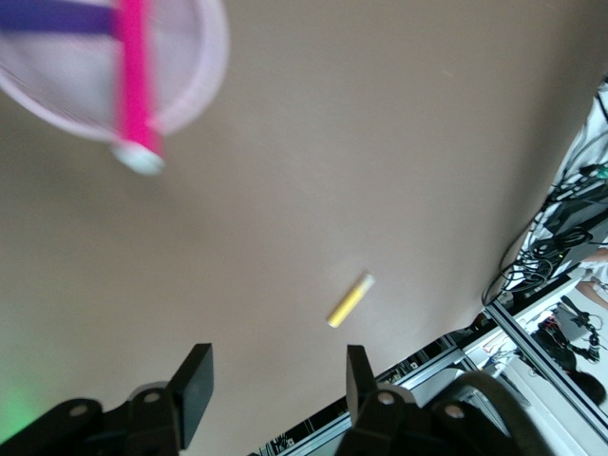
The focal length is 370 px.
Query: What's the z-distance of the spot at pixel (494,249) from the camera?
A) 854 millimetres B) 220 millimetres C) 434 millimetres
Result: A
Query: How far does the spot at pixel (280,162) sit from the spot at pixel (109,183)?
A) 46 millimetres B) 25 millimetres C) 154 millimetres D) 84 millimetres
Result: C
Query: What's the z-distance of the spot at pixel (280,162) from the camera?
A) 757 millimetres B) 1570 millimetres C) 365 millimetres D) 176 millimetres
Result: C
